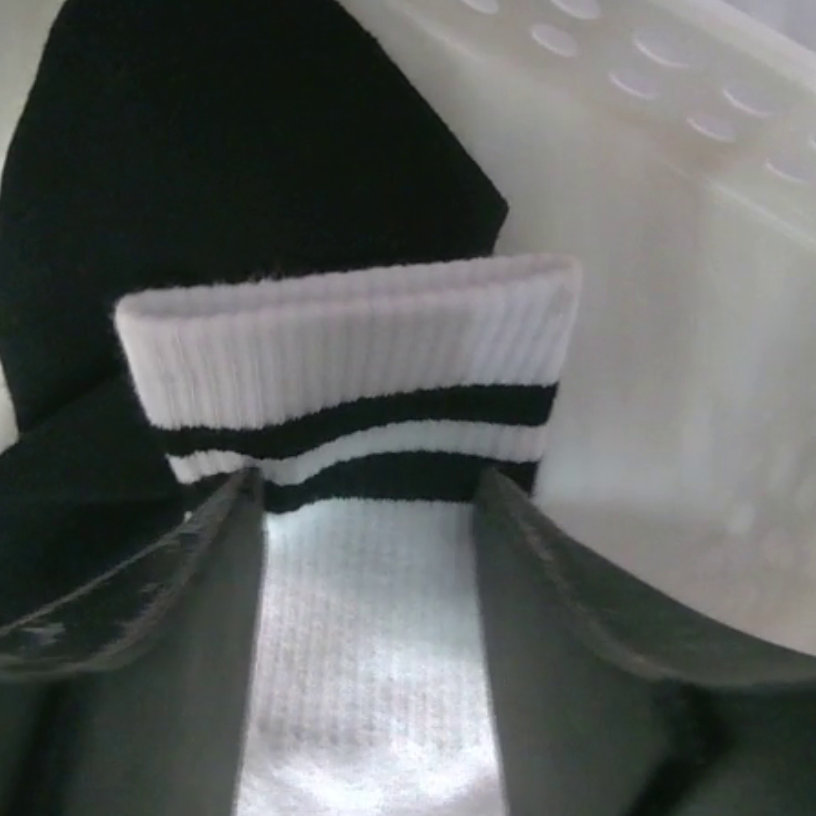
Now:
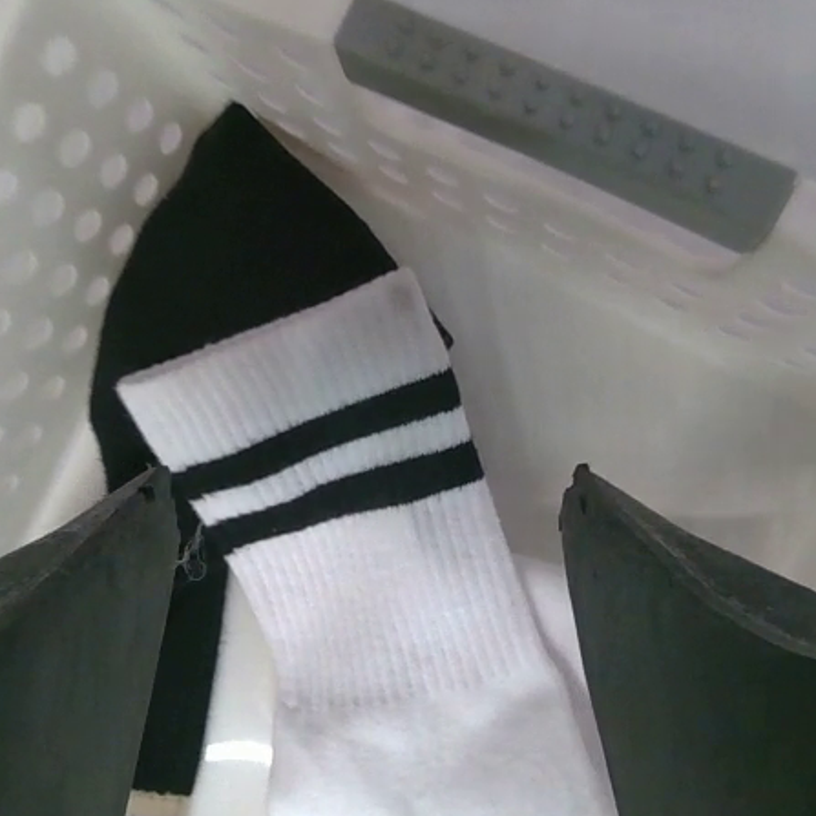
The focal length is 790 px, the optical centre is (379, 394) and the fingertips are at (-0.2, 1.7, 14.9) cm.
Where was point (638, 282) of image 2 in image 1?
[748, 133]
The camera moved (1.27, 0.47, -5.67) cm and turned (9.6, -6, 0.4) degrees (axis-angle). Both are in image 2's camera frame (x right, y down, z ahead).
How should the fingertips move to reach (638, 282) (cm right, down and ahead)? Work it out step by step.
Same point in image 1: (748, 133)
Lens distortion: small
With the camera's turn undone = (748, 133) rotated by (-9.6, 6, -0.4) degrees = (835, 260)
Shift in x = 835 - 638 = 197 px
Pixels from centre = 835 - 379 = 456 px
Depth = (focal length * move right - pixels from centre * move ahead) / shift = (790 * 1.27 - 456 * (-5.67)) / 197 = (1003.3 - (-2585.52)) / 197 = 3588.82 / 197 = 18.2 cm
Right of the camera = (x - centre x) * depth / focal length = (638 - 379) * 18.2 / 790 = 6.0 cm
Down from the camera = (y - centre y) * depth / focal length = (282 - 394) * 18.2 / 790 = -2.6 cm
From the fingertips = (right, down, depth) - fingertips = (6.0, -2.6, 18.2) - (-0.2, 1.7, 14.9) = (6.2, -4.3, 3.3) cm
Would closing now pinch that exact spot? no
